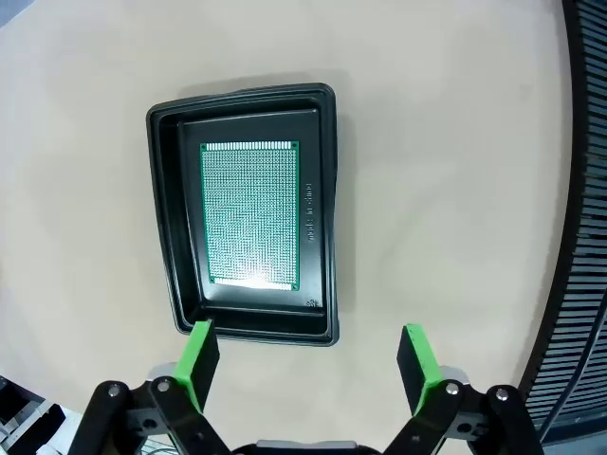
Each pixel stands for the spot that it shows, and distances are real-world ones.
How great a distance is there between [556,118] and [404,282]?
185 millimetres

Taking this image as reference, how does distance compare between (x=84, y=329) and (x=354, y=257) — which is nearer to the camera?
(x=354, y=257)

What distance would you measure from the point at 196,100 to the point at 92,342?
0.323m

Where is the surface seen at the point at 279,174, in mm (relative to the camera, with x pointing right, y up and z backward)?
(-18, 47, -254)

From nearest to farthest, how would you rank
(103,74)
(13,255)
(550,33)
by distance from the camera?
1. (550,33)
2. (103,74)
3. (13,255)

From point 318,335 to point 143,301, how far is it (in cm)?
18.3

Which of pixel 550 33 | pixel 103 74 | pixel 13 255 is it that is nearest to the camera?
pixel 550 33

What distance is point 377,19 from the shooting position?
20.9 centimetres

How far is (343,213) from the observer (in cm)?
25.5

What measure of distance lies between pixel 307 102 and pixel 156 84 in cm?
13.7

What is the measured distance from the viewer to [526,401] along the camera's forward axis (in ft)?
0.816

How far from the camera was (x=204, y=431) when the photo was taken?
75 millimetres

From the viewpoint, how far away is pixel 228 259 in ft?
0.925

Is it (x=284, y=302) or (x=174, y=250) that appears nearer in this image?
(x=174, y=250)

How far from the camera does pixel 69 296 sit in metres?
0.337

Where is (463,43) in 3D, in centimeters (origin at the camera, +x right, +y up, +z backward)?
(11.8, 14.3, -20.2)

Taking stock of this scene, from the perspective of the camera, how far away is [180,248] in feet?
0.879

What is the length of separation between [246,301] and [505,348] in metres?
0.242

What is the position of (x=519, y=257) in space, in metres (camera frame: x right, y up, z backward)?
(0.177, -0.016, -0.238)

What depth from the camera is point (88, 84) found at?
0.260 metres

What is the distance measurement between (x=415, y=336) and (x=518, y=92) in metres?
0.207

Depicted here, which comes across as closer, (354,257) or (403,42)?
(403,42)

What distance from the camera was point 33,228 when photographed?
0.322m
